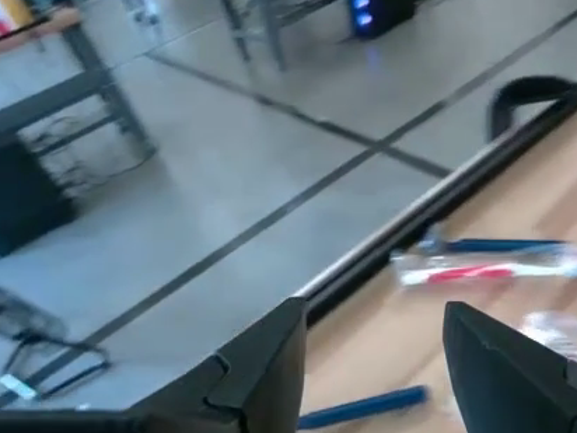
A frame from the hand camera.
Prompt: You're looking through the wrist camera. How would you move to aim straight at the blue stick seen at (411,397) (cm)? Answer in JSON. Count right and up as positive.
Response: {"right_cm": 4.1, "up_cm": -14.6}

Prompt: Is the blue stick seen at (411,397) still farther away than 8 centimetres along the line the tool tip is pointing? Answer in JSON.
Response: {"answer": true}

